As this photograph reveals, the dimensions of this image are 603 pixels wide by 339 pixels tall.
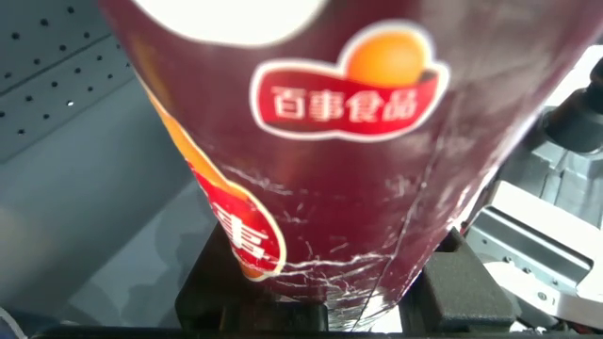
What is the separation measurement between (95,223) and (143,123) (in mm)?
115

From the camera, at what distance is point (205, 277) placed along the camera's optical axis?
7.4cm

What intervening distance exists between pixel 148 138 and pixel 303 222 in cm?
31.4

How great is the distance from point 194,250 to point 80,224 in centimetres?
10.2

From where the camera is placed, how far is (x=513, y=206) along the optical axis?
413 mm

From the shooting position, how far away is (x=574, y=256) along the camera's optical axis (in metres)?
0.383

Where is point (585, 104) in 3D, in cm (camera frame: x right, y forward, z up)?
(39.0, 42.3, 9.3)

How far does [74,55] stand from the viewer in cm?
29.8

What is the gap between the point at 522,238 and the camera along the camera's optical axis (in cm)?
40.1

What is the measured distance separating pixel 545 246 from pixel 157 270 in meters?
0.452

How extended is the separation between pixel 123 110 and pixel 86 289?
0.189 m

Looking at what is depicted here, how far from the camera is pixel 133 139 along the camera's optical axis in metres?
0.314

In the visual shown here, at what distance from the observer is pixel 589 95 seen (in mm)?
419

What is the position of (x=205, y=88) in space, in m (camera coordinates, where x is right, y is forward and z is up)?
(-0.010, 0.034, 0.009)

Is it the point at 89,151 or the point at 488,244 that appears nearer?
the point at 89,151

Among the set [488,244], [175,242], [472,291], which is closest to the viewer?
[472,291]

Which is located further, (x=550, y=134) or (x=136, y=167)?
(x=550, y=134)

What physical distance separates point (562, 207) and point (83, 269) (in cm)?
55.5

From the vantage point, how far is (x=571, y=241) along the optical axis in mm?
390

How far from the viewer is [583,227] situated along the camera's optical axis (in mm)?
401

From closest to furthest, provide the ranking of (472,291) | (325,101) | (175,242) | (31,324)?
1. (325,101)
2. (472,291)
3. (31,324)
4. (175,242)

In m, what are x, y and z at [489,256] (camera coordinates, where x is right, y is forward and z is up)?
(0.245, 0.400, -0.110)

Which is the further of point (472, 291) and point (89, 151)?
point (89, 151)
